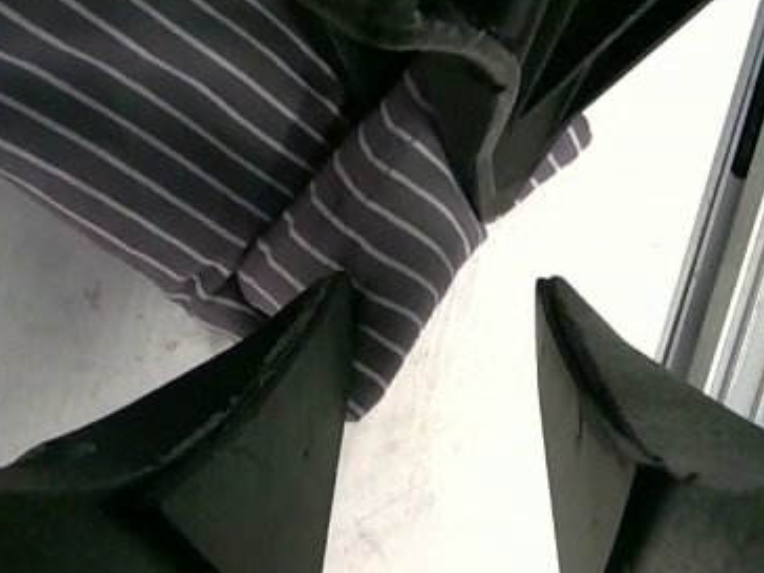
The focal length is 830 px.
The underwear at (61, 40) is positioned to the gripper's left.
Depth-wise, along the approach, the underwear at (61, 40) lies in front of the fingers by 3 cm.
